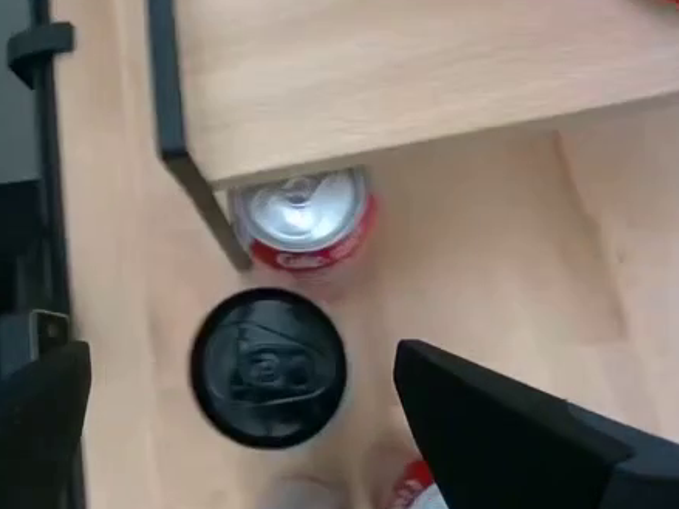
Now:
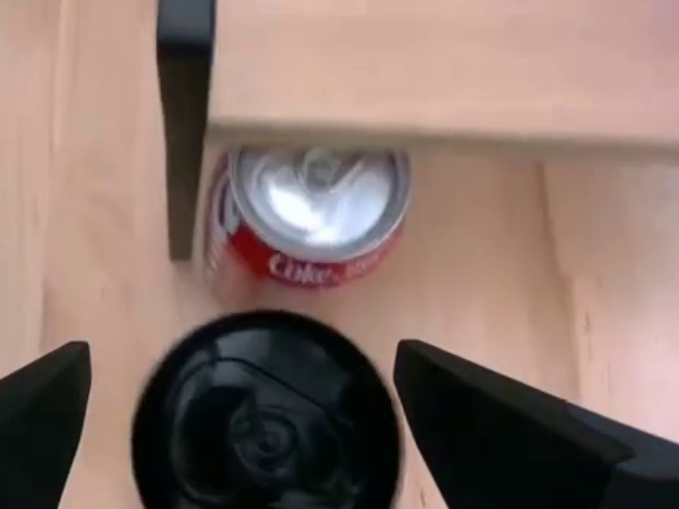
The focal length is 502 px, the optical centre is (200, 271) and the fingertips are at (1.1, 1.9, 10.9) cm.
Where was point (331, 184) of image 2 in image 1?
[308, 198]
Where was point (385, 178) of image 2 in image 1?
[348, 184]
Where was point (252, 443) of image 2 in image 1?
[255, 367]
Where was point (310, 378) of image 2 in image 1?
[286, 325]
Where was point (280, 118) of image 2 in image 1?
[253, 169]
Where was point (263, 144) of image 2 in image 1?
[253, 185]
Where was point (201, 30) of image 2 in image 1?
[180, 143]
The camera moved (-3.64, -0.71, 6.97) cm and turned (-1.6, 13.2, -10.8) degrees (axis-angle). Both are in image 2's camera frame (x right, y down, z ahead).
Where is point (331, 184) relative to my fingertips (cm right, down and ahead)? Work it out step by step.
In image 1: (308, 198)
Lens distortion: small
With the camera's turn undone = (308, 198) rotated by (1.6, -13.2, 10.8) degrees = (204, 196)
Shift in x = 204 − 331 = -127 px
Pixels from centre = 204 − 200 = 4 px
Depth = (focal length × move right − pixels from centre × move ahead) / shift = (502 × (-3.64) − 4 × 6.97) / (-127) = (-1827.28 − 27.88) / (-127) = -1855.16 / (-127) = 14.6 cm
Right of the camera = (x − centre x) × depth / focal length = (331 − 200) × 14.6 / 502 = 3.8 cm
Down from the camera = (y − centre y) × depth / focal length = (184 − 271) × 14.6 / 502 = -2.5 cm
Offset = (right, down, depth) − fingertips = (3.8, -2.5, 14.6) − (1.1, 1.9, 10.9) = (2.7, -4.4, 3.7) cm
Between the fingers? no
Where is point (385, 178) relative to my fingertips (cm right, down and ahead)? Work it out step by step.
In image 1: (348, 184)
Lens distortion: small
With the camera's turn undone = (348, 184) rotated by (1.6, -13.2, 10.8) degrees = (244, 191)
Shift in x = 244 − 385 = -141 px
Pixels from centre = 244 − 200 = 44 px
Depth = (focal length × move right − pixels from centre × move ahead) / shift = (502 × (-3.64) − 44 × 6.97) / (-141) = (-1827.28 − 306.68) / (-141) = -2133.96 / (-141) = 15.1 cm
Right of the camera = (x − centre x) × depth / focal length = (385 − 200) × 15.1 / 502 = 5.6 cm
Down from the camera = (y − centre y) × depth / focal length = (178 − 271) × 15.1 / 502 = -2.8 cm
Offset = (right, down, depth) − fingertips = (5.6, -2.8, 15.1) − (1.1, 1.9, 10.9) = (4.5, -4.7, 4.2) cm
Between the fingers? no
